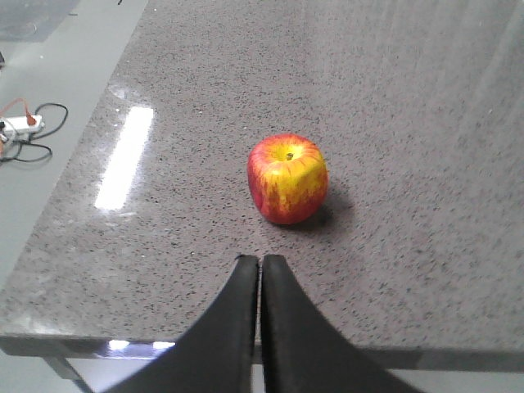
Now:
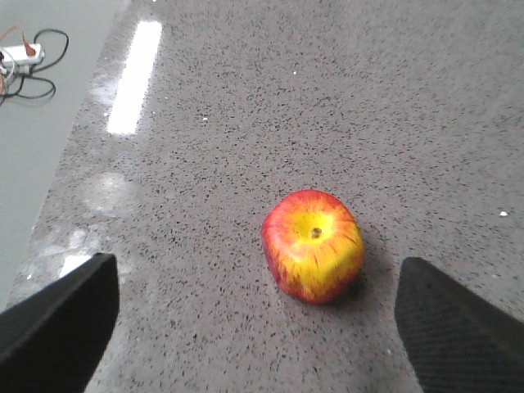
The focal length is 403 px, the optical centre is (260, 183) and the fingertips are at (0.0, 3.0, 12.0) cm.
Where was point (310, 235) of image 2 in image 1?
[285, 158]
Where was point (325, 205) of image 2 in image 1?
[296, 140]
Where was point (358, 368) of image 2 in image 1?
[326, 271]
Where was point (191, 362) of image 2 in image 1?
[188, 269]
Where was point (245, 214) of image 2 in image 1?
[233, 173]
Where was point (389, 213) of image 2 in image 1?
[350, 170]
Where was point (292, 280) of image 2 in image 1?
[271, 190]
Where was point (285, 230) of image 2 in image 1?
[265, 155]
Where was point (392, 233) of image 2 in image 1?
[353, 183]
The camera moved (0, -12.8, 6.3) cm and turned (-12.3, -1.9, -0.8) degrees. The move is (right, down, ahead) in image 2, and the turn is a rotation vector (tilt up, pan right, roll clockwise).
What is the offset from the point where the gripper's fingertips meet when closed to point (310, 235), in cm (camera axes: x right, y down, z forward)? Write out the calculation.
Match in image 1: (285, 158)
Lens distortion: small
Corrected for the turn = (285, 158) rotated by (12.3, 1.9, 0.8) degrees = (301, 69)
Parallax in y = 69 - 235 = -166 px
Pixels from centre = 69 - 183 = -114 px
Depth = (focal length × move down - pixels from centre × move ahead) / parallax = (403 × (-12.8) - (-114) × 6.3) / (-166) = (-5158.4 - (-718.2)) / (-166) = -4440.2 / (-166) = 26.7 cm
Right of the camera = (x - centre x) × depth / focal length = (310 - 260) × 26.7 / 403 = 3.3 cm
Down from the camera = (y - centre y) × depth / focal length = (235 - 183) × 26.7 / 403 = 3.4 cm
From the fingertips = (right, down, depth) - fingertips = (3.3, 3.4, 26.7) - (0.0, 3.0, 12.0) = (3.3, 0.4, 14.7) cm
Would closing now pinch that exact spot? no
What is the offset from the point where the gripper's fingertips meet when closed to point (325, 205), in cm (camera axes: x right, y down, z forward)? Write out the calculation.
Match in image 1: (296, 140)
Lens distortion: small
Corrected for the turn = (296, 140) rotated by (12.3, 1.9, 0.8) degrees = (313, 49)
Parallax in y = 49 - 205 = -156 px
Pixels from centre = 49 - 183 = -134 px
Depth = (focal length × move down - pixels from centre × move ahead) / parallax = (403 × (-12.8) - (-134) × 6.3) / (-156) = (-5158.4 - (-844.2)) / (-156) = -4314.2 / (-156) = 27.7 cm
Right of the camera = (x - centre x) × depth / focal length = (325 - 260) × 27.7 / 403 = 4.5 cm
Down from the camera = (y - centre y) × depth / focal length = (205 - 183) × 27.7 / 403 = 1.5 cm
From the fingertips = (right, down, depth) - fingertips = (4.5, 1.5, 27.7) - (0.0, 3.0, 12.0) = (4.5, -1.5, 15.7) cm
Would closing now pinch that exact spot? no
